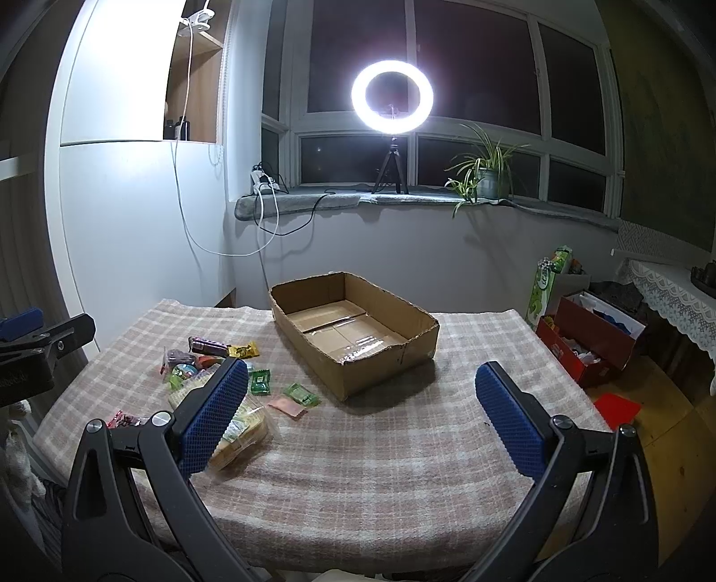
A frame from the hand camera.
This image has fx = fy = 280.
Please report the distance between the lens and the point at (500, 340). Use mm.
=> 428 millimetres
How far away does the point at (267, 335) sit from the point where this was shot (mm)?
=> 447 millimetres
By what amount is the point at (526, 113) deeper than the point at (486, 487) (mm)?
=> 1098 millimetres
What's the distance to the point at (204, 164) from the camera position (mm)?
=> 685 millimetres
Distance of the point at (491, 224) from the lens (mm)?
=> 821 millimetres
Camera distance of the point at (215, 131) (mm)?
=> 735 millimetres
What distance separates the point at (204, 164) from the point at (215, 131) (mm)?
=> 160 millimetres
